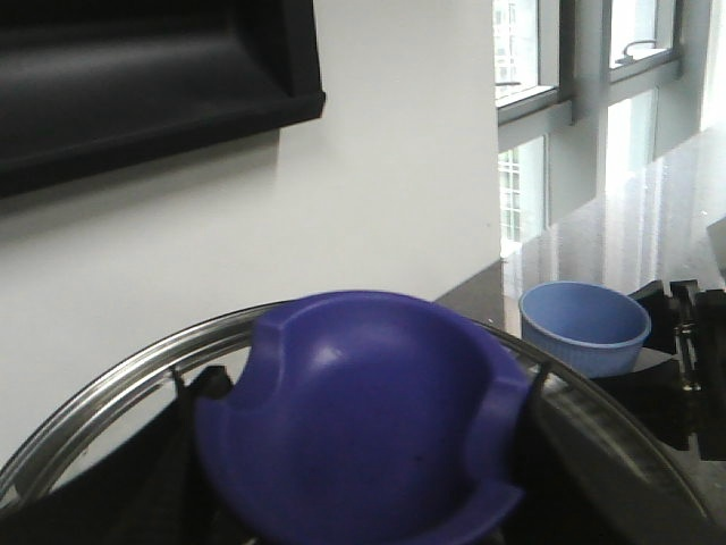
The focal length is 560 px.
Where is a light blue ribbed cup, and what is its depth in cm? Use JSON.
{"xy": [591, 326], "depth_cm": 39.5}
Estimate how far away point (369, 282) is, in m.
0.688
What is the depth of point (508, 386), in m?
0.105
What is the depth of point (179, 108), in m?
0.433
